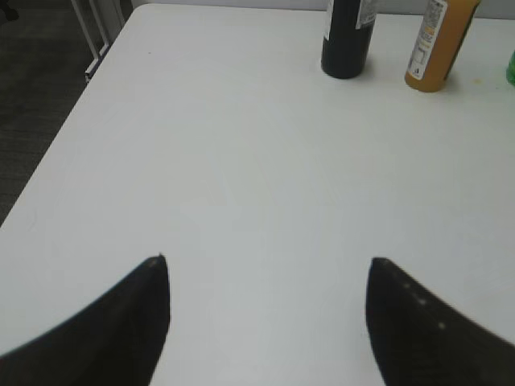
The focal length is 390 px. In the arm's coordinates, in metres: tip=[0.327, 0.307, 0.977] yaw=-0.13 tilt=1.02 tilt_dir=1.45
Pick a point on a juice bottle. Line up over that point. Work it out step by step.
Juice bottle: at (437, 44)
Where the gripper would land: below the picture
Offset right in the picture ≈ 0.201 m
Offset up in the picture ≈ 0.363 m
Picture right, in the arm's axes = (cos(yaw), sin(yaw)) = (cos(-0.13), sin(-0.13)) = (0.992, -0.130)
Picture up, in the arm's axes = (-sin(yaw), cos(yaw)) = (0.130, 0.992)
Move = offset right × picture right + offset up × picture up = 0.201 × (0.992, -0.130) + 0.363 × (0.130, 0.992) = (0.247, 0.334) m
Goal = tip + move = (0.327, 0.307) + (0.247, 0.334) = (0.574, 0.641) m
Distance to move = √(0.247² + 0.334²) = 0.415 m
Lined up before the move (within 0.02 m)? 0.415 ≥ 0.02, so no
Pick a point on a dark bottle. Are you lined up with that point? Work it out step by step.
Dark bottle: at (348, 36)
Where the gripper would land: below the picture
Offset right in the picture ≈ 0.102 m
Offset up in the picture ≈ 0.388 m
Picture right, in the arm's axes = (cos(yaw), sin(yaw)) = (cos(-0.13), sin(-0.13)) = (0.992, -0.130)
Picture up, in the arm's axes = (-sin(yaw), cos(yaw)) = (0.130, 0.992)
Move = offset right × picture right + offset up × picture up = 0.102 × (0.992, -0.130) + 0.388 × (0.130, 0.992) = (0.152, 0.372) m
Goal = tip + move = (0.327, 0.307) + (0.152, 0.372) = (0.479, 0.679) m
Distance to move = √(0.152² + 0.372²) = 0.402 m
Lined up (within 0.02 m)? 0.402 ≥ 0.02, so no
